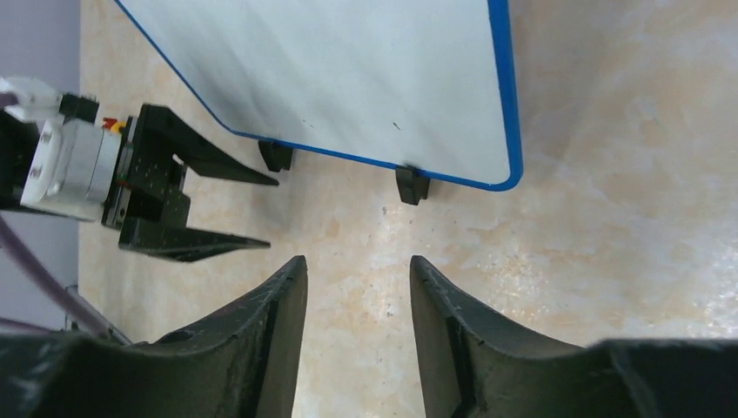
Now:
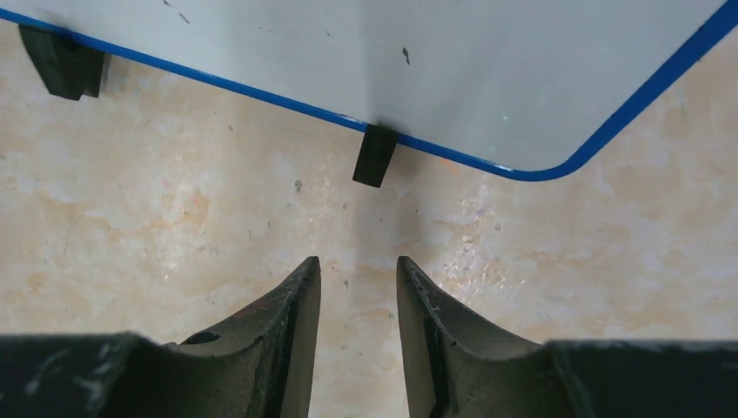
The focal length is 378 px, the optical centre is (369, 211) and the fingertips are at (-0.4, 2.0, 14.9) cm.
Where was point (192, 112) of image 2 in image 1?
[331, 173]
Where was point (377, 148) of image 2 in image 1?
[404, 179]
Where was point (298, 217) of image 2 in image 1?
[385, 230]
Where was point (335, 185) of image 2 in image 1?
[405, 208]
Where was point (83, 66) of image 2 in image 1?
[281, 155]
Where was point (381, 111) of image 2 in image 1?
[405, 158]
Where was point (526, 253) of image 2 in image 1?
[539, 251]
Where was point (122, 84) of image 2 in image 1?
[301, 162]
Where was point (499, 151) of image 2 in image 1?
[476, 172]
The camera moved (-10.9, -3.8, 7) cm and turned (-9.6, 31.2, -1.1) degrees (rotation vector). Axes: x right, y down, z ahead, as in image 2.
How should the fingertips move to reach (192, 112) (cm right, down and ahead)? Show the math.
Match in image 1: (331, 173)
Lens distortion: small
Corrected for the turn = (331, 173) rotated by (9.6, -31.2, 1.1) degrees = (79, 84)
Parallax in x = 79 - 192 = -113 px
Pixels from centre = 79 - 369 = -290 px
Depth = (focal length * move right - pixels from centre * move ahead) / parallax = (378 * (-10.9) - (-290) * 7) / (-113) = (-4120.2 - (-2030)) / (-113) = -2090.2 / (-113) = 18.5 cm
Right of the camera = (x - centre x) * depth / focal length = (192 - 369) * 18.5 / 378 = -8.7 cm
Down from the camera = (y - centre y) * depth / focal length = (112 - 211) * 18.5 / 378 = -4.8 cm
From the fingertips = (right, down, depth) - fingertips = (-8.7, -4.8, 18.5) - (-0.4, 2.0, 14.9) = (-8.3, -6.8, 3.6) cm
If I closed now, would that point be between the fingertips? no
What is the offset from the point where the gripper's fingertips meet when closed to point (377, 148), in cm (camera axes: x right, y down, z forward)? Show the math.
Match in image 1: (404, 179)
Lens distortion: small
Corrected for the turn = (404, 179) rotated by (9.6, -31.2, 1.1) degrees = (184, 103)
Parallax in x = 184 - 377 = -193 px
Pixels from centre = 184 - 369 = -185 px
Depth = (focal length * move right - pixels from centre * move ahead) / parallax = (378 * (-10.9) - (-185) * 7) / (-193) = (-4120.2 - (-1295)) / (-193) = -2825.2 / (-193) = 14.6 cm
Right of the camera = (x - centre x) * depth / focal length = (377 - 369) * 14.6 / 378 = 0.3 cm
Down from the camera = (y - centre y) * depth / focal length = (148 - 211) * 14.6 / 378 = -2.4 cm
From the fingertips = (right, down, depth) - fingertips = (0.3, -2.4, 14.6) - (-0.4, 2.0, 14.9) = (0.7, -4.4, -0.3) cm
If I closed now, would that point be between the fingertips? no
